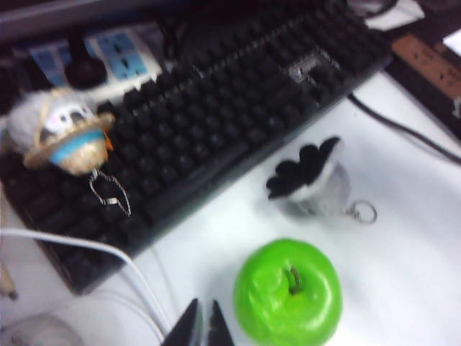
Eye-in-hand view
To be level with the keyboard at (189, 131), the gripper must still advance 22.9 centimetres.
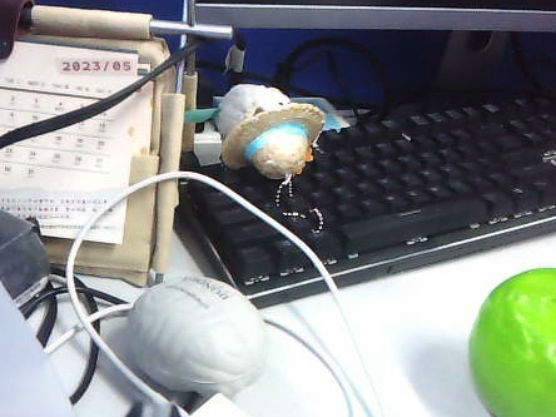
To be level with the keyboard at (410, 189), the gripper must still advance 29.0 centimetres.
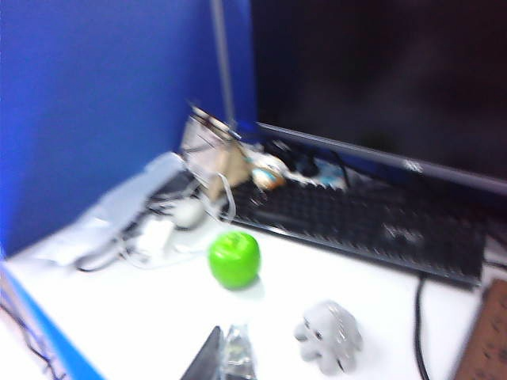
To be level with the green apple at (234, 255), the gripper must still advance 31.7 centimetres.
